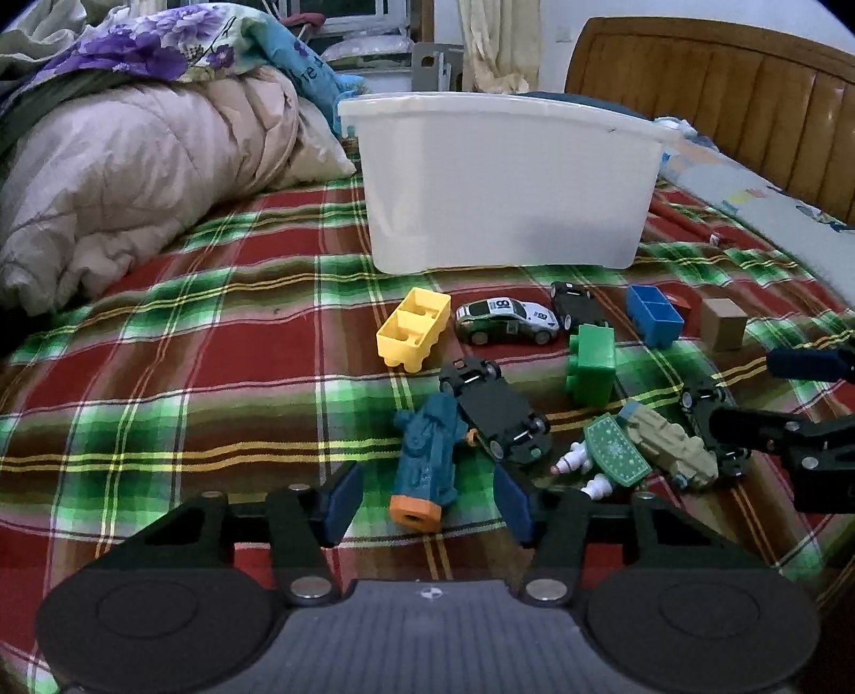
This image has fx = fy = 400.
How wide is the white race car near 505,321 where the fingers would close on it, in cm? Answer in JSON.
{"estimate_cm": 2.8}
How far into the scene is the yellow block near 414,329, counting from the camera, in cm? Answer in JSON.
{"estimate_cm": 21.4}
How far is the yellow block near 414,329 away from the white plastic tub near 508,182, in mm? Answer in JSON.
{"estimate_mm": 143}
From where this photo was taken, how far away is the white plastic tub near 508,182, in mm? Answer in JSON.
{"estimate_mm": 263}
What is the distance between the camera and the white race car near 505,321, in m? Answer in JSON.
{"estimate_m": 0.229}
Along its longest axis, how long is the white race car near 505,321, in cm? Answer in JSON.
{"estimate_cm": 6.4}
